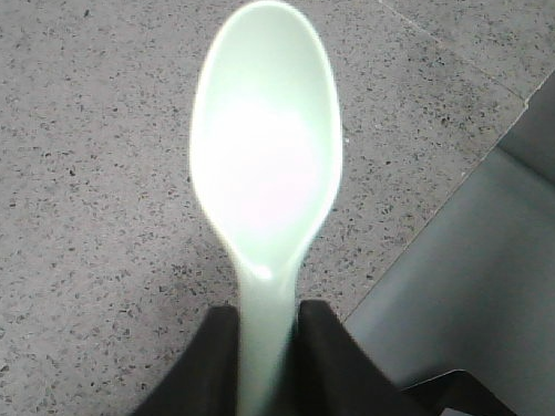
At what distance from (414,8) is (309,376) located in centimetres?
34.3

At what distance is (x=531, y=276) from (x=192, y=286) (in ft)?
3.720

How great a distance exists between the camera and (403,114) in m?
0.340

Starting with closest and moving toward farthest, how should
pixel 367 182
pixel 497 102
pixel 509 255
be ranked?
pixel 367 182, pixel 497 102, pixel 509 255

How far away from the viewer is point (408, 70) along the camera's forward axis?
0.357 m

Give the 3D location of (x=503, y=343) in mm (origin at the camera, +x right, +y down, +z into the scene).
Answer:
(465, 280, 1153)

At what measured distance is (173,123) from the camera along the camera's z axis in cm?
32.1

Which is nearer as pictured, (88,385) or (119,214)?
(88,385)

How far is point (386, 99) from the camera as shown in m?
0.344

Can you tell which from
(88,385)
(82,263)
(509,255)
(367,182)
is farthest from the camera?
(509,255)

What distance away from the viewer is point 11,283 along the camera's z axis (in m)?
0.268

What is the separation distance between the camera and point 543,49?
37.7 cm

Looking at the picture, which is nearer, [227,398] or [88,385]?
[227,398]

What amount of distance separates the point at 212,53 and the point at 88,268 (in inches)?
7.39

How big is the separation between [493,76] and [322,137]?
28.6 centimetres

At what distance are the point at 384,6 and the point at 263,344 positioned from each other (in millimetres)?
328

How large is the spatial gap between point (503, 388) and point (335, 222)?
97.4 cm

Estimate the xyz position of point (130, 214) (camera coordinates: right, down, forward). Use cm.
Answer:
(-7.9, 0.3, 29.1)

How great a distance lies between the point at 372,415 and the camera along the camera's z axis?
0.077 m

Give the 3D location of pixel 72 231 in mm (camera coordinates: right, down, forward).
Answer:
(-106, 12, 283)

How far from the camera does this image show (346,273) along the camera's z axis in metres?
0.287

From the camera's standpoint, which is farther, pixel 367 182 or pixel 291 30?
pixel 367 182

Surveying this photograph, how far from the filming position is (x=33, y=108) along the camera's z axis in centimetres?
31.6
